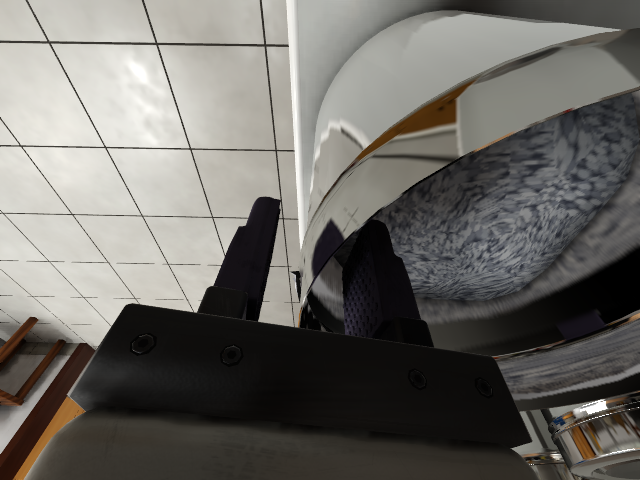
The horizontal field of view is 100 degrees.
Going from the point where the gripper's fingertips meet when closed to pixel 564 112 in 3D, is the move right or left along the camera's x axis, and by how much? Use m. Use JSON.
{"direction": "right", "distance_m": 0.053}

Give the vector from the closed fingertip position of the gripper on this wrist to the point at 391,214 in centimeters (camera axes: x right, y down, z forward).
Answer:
(4.9, -1.6, 4.4)

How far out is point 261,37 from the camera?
819 mm

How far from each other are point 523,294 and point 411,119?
209mm

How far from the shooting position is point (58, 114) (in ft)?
3.223

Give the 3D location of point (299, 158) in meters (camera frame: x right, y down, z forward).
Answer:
(-0.022, -0.087, 0.290)

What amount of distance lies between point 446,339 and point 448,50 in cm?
20.2

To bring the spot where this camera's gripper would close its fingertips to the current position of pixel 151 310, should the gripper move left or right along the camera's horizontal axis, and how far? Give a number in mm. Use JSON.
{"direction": "left", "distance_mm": 35}

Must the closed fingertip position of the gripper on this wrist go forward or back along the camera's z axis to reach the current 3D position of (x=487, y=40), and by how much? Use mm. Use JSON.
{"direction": "back", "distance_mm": 28}

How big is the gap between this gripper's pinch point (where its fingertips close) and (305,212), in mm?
210

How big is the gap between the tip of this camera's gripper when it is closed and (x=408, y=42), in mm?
122

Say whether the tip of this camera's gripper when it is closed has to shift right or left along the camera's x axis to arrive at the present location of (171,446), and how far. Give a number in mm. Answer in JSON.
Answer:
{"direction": "left", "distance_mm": 22}

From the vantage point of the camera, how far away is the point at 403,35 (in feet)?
0.549

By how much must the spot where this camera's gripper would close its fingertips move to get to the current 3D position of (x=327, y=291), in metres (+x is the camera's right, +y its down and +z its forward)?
(0.008, 0.038, 0.066)

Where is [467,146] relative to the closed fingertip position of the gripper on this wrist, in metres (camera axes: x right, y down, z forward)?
(0.037, -0.022, -0.068)

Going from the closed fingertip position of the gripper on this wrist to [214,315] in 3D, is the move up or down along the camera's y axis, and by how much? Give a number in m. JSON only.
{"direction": "down", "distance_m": 0.018}

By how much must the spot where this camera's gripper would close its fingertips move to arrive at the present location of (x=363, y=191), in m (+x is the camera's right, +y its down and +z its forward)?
(0.016, -0.015, -0.046)

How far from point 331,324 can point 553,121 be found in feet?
0.556

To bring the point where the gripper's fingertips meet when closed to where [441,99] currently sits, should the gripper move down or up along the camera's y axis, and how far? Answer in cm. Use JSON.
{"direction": "up", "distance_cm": 4.3}

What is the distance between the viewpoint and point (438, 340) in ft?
0.733
